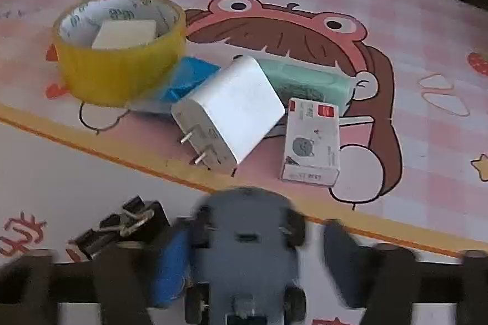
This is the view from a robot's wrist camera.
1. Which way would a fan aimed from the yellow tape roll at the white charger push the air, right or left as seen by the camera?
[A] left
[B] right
B
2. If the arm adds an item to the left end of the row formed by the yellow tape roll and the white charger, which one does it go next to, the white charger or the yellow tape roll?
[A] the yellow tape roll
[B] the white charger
A
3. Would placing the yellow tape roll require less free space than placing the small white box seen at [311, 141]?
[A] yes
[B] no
B
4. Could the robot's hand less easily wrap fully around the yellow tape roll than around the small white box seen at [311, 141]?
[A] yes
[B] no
A
